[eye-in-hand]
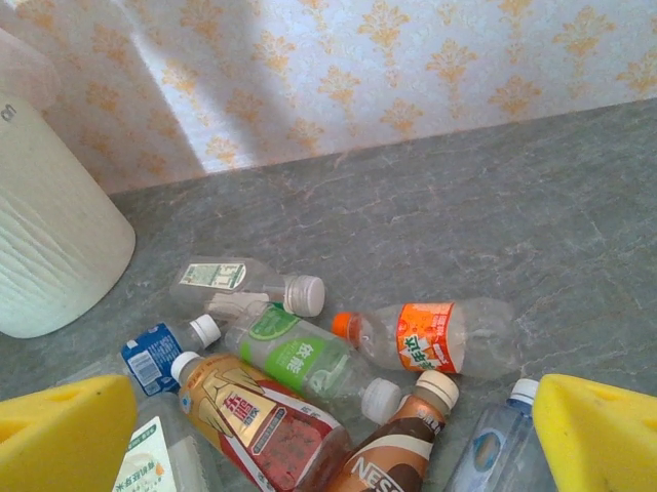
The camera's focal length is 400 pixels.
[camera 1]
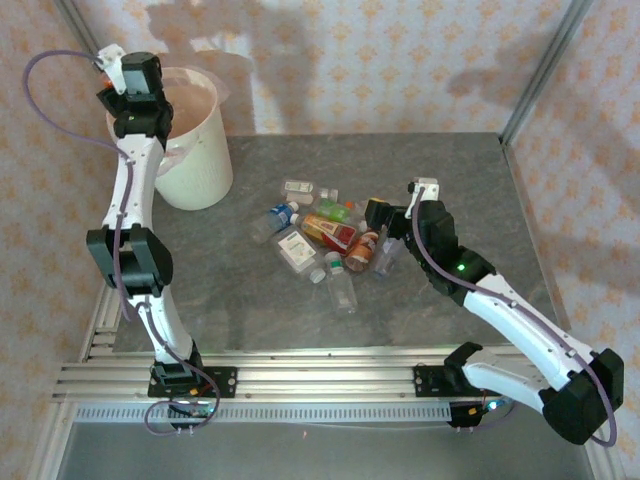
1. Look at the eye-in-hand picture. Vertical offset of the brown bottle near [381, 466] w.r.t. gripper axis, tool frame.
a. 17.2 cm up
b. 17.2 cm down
b
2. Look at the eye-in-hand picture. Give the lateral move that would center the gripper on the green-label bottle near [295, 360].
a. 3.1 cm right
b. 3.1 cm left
b
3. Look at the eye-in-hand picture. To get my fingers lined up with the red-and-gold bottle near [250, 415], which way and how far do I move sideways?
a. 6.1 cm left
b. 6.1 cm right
a
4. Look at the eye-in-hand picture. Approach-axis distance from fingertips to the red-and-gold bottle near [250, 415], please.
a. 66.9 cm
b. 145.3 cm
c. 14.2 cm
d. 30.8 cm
c
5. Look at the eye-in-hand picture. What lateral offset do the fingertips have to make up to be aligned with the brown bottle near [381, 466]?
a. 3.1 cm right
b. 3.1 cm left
a
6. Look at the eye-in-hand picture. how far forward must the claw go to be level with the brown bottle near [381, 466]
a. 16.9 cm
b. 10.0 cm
b
